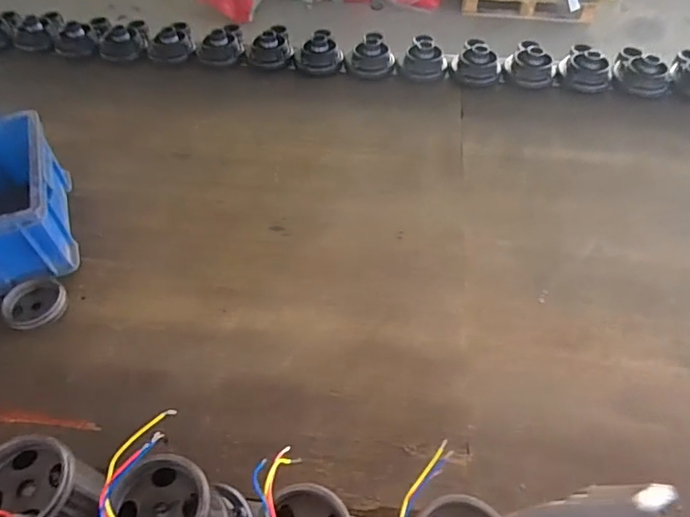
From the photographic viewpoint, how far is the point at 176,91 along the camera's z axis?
122.3 cm

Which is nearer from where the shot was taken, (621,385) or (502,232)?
(621,385)

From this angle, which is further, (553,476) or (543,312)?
(543,312)

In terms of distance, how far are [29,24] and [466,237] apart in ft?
4.42

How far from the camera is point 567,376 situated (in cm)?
72.1

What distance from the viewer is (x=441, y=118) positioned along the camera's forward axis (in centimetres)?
110.9

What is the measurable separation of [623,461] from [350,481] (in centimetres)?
35.6

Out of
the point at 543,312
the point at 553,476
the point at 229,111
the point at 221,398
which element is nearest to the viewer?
the point at 553,476

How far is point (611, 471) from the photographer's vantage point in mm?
635

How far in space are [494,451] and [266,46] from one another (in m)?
1.07

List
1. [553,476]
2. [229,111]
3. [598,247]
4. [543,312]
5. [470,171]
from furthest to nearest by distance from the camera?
[229,111] > [470,171] > [598,247] > [543,312] > [553,476]

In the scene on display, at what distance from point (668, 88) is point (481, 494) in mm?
1064

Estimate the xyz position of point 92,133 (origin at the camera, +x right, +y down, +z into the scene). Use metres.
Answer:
(-0.548, -0.272, 1.071)

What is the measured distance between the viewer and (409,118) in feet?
3.63

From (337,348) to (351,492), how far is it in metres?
0.21

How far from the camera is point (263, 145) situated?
108.4cm

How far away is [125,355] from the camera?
2.372 feet

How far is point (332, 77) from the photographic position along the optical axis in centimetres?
125.0

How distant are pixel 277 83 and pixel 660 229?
914 millimetres

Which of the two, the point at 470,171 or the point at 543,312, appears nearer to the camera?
the point at 543,312

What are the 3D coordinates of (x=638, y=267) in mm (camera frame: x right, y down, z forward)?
(497, 15, 836)

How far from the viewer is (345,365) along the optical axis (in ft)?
2.43

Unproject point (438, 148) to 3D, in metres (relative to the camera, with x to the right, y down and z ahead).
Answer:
(0.196, -0.230, 1.029)
